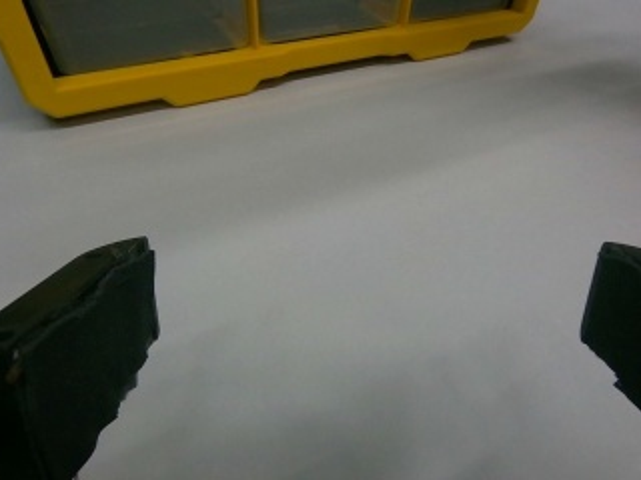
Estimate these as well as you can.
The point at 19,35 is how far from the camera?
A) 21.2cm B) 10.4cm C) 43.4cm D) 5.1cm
A)
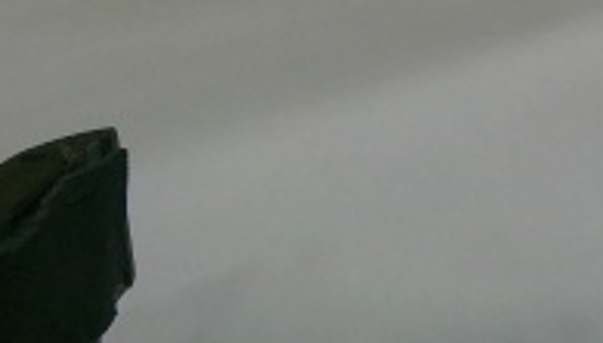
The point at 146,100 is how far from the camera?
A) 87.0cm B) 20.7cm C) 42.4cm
B)
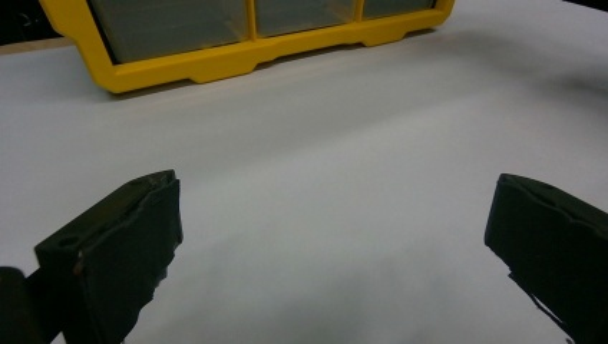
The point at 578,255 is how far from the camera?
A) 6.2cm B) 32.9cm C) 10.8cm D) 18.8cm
A)
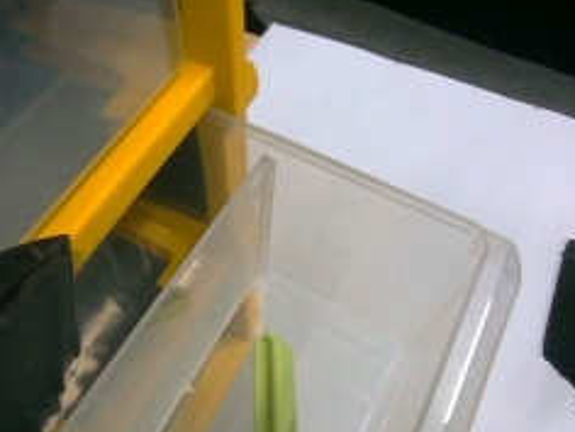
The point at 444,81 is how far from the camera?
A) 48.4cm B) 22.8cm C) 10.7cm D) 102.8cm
A)
